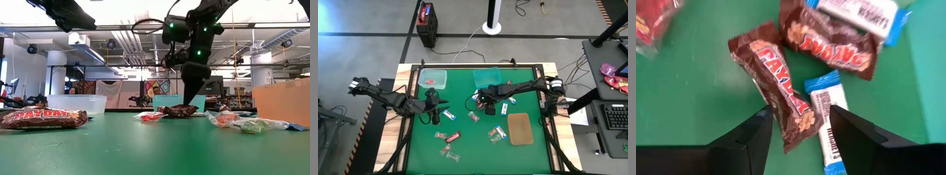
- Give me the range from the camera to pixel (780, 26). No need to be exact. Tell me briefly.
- Maybe 121 millimetres.
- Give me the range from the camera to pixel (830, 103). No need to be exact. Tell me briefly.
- Maybe 140 millimetres.
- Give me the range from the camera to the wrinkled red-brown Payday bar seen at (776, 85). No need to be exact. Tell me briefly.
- Maybe 111 millimetres.
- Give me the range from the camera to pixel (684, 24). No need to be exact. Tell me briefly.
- Maybe 126 millimetres.
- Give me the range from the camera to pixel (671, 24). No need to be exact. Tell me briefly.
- Maybe 125 millimetres.
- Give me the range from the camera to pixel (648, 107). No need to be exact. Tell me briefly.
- Maybe 128 millimetres.
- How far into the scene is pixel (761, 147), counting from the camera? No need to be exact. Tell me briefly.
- Looks like 76 millimetres.
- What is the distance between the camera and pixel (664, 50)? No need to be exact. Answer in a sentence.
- The camera is 126 millimetres from pixel (664, 50).
